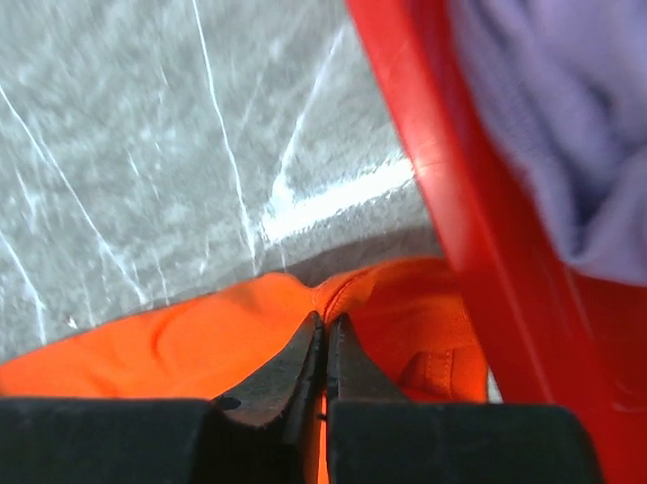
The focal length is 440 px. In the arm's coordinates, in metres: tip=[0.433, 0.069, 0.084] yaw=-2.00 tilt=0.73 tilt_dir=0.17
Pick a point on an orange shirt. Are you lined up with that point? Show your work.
Orange shirt: pixel (201, 332)
Going straight down, the gripper lands at: (361, 298)
Gap right in the picture ≈ -0.123 m
Gap up in the picture ≈ -0.054 m
Picture right, in the arm's axes = (cos(yaw), sin(yaw)) = (cos(-2.00), sin(-2.00)) = (-0.416, -0.909)
Picture up, in the arm's axes = (-sin(yaw), cos(yaw)) = (0.909, -0.416)
Move = gap right · picture right + gap up · picture up = -0.123 · (-0.416, -0.909) + (-0.054) · (0.909, -0.416) = (0.002, 0.134) m
Target = tip + move = (0.433, 0.069) + (0.002, 0.134) = (0.435, 0.203) m
Distance to move = √(0.002² + 0.134²) = 0.134 m
Lined up (within 0.02 m)? 0.134 ≥ 0.02, so no
